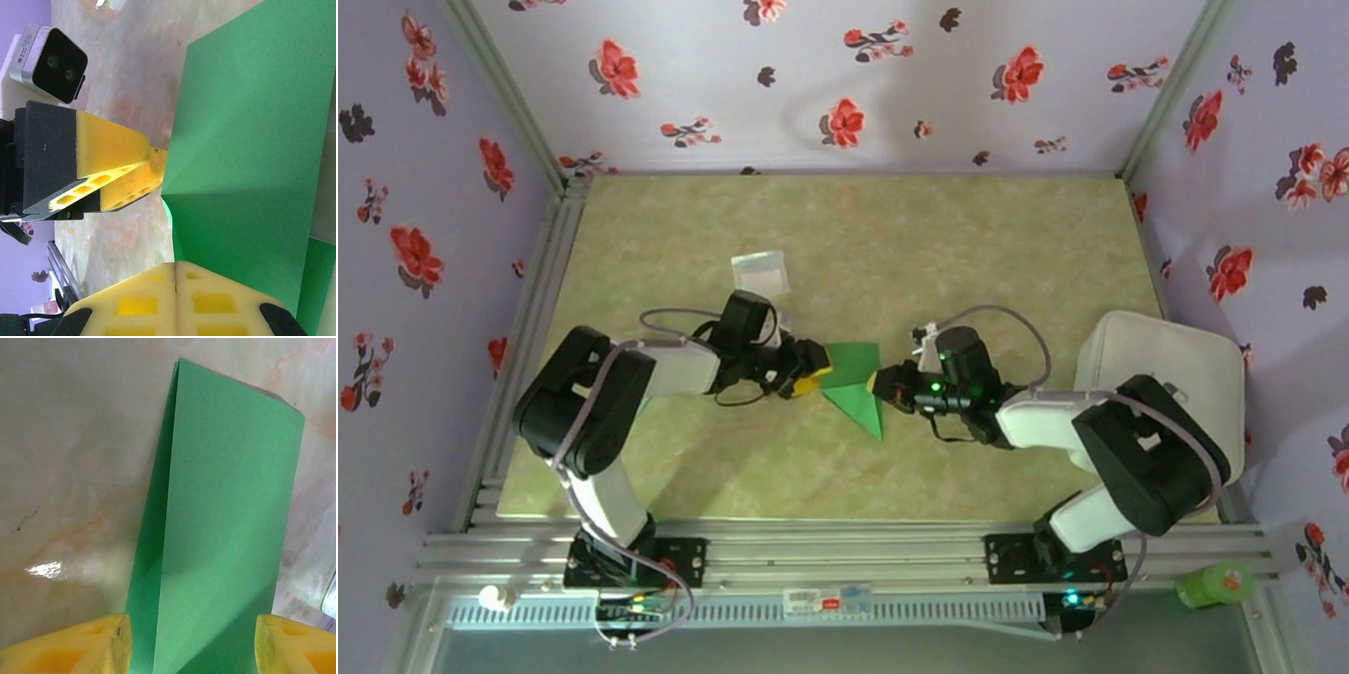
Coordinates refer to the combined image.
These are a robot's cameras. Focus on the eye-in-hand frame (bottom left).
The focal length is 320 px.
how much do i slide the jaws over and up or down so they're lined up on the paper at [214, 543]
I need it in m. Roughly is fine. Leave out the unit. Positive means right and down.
0.01, -0.01
